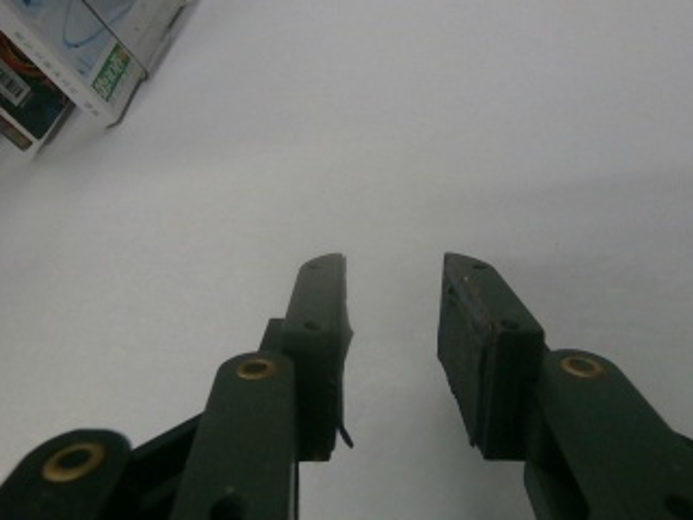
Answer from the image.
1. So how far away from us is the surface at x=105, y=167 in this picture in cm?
29.5cm
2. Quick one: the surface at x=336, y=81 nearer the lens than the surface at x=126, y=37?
Yes
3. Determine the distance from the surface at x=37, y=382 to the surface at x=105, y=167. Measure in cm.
14.3cm
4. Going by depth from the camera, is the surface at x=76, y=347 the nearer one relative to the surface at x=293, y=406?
No
